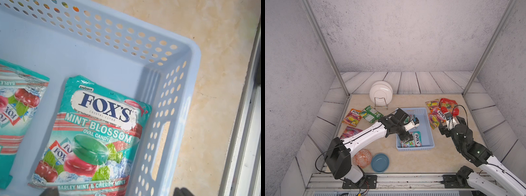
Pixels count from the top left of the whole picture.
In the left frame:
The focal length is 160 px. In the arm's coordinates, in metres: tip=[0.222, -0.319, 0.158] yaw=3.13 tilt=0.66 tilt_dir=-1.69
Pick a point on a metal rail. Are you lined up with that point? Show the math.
Metal rail: pixel (260, 124)
Spot straight below the gripper: (105, 160)
Offset right in the image ≈ 0.264 m
Offset up in the image ≈ 0.047 m
Image right, in the arm's axes = (cos(yaw), sin(yaw)) = (cos(3.13), sin(3.13)) = (-1.000, 0.012)
Image up, in the arm's axes = (-sin(yaw), cos(yaw)) = (-0.012, -1.000)
Move = offset right × image right + offset up × image up = 0.264 × (-1.000, 0.012) + 0.047 × (-0.012, -1.000) = (-0.265, -0.044) m
Target = tip + move = (0.222, -0.319) + (-0.265, -0.044) = (-0.043, -0.363) m
Length of the move = √((-0.265)² + (-0.044)²) = 0.269 m
Lined up (within 0.02 m)? 0.269 ≥ 0.02, so no
